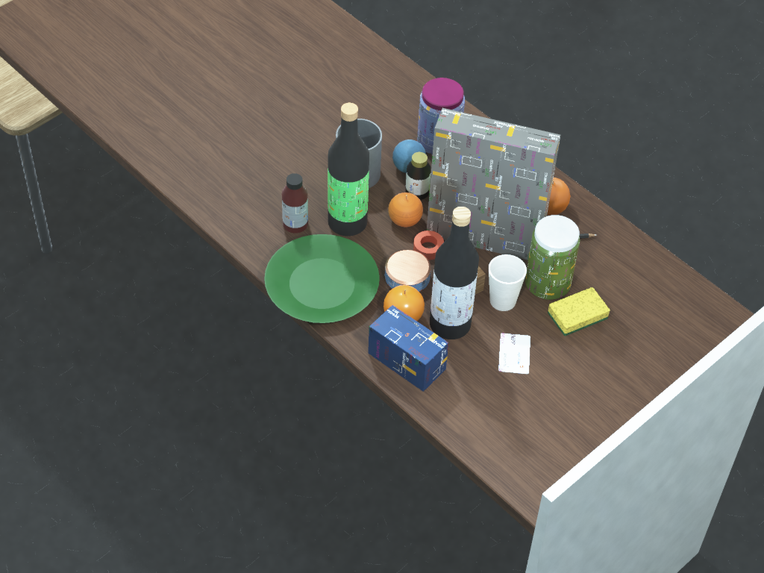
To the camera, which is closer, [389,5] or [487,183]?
[487,183]

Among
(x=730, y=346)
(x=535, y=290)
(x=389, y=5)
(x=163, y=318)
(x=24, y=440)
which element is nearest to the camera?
(x=730, y=346)

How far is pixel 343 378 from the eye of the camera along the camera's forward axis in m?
3.668

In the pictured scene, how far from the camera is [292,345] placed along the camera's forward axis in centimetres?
372.8

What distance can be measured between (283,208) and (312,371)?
3.034 feet

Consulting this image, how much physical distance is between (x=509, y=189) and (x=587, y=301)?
0.828 feet

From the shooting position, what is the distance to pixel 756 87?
14.324 ft

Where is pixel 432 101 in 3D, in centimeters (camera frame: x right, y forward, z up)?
(9.8, 290.2, 36.0)

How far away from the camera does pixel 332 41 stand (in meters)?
3.209

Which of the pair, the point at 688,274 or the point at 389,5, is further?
the point at 389,5

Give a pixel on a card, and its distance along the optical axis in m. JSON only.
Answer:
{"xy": [514, 354], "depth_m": 2.696}

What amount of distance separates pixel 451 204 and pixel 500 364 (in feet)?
1.050

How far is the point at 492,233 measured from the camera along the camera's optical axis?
2.810 m

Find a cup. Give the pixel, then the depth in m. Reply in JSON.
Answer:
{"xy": [505, 280], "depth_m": 2.766}

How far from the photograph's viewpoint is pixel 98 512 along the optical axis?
3413mm

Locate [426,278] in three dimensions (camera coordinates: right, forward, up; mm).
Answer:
(82, 2763, 14)

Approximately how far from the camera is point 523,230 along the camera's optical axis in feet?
9.116

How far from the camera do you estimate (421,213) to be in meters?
2.858

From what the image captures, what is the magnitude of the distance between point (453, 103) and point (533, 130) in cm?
29.6
